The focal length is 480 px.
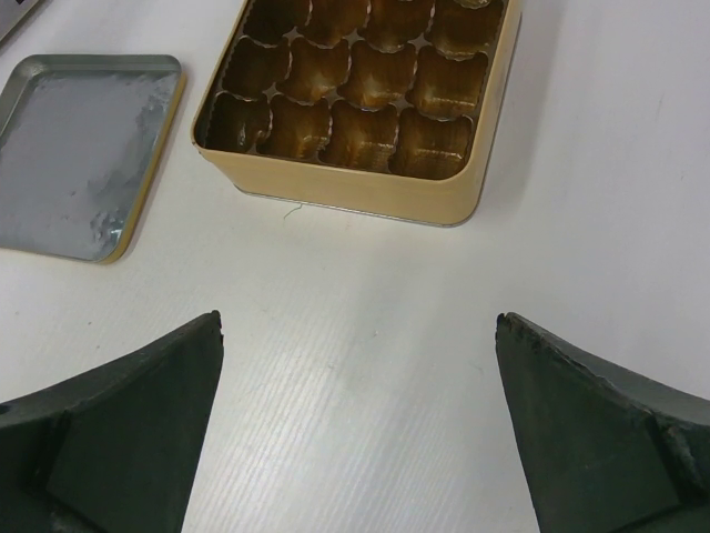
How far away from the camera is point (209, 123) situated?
1.013 ft

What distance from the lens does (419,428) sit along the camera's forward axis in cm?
27.0

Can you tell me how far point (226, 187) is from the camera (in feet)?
1.167

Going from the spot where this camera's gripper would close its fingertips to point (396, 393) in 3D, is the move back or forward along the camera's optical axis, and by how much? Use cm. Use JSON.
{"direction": "forward", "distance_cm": 13.0}

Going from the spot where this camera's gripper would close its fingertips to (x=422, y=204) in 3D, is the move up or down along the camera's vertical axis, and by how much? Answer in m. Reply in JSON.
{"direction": "up", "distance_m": 0.053}

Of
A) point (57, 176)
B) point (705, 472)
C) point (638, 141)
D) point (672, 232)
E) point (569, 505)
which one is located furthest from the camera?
point (57, 176)

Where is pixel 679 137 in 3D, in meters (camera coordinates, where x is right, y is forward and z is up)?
(0.195, 0.283, 0.078)

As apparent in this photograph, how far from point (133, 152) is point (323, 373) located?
0.242 meters

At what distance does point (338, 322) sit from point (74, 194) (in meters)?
0.252

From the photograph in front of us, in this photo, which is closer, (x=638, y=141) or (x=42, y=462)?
(x=42, y=462)

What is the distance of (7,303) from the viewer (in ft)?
1.234

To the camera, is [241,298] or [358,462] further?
[241,298]

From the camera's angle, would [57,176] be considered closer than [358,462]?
No

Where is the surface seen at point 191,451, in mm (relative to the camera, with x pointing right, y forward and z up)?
(-41, 120, -46)

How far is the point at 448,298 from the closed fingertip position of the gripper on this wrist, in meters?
0.150

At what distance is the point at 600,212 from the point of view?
28.1 cm

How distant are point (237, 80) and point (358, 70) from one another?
82 millimetres

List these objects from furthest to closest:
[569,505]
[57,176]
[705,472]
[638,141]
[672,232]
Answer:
1. [57,176]
2. [638,141]
3. [672,232]
4. [569,505]
5. [705,472]

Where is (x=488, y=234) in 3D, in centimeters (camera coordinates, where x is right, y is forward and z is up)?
(8.2, 29.4, 1.9)

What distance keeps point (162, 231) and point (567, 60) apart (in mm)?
309

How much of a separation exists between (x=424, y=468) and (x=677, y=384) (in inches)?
5.50

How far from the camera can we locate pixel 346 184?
284mm

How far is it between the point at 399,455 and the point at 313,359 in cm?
7.7

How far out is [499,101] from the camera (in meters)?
0.306

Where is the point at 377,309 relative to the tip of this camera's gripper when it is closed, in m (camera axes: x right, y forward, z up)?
(0.013, 0.148, -0.009)

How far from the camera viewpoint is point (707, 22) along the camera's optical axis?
30.1 centimetres

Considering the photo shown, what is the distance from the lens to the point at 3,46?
479mm
